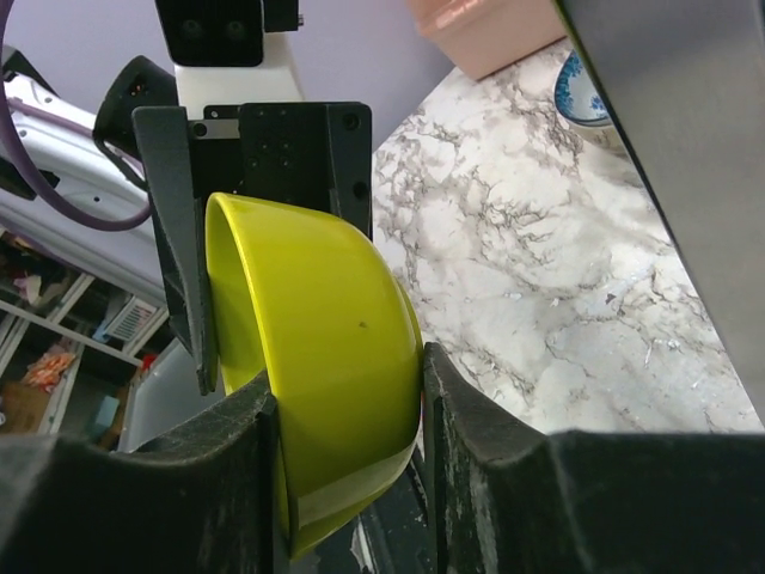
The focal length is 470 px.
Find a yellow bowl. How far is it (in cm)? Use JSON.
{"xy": [312, 310], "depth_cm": 11.1}
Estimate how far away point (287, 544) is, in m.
0.102
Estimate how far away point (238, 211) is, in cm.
11.9
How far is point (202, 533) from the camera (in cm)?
6.0
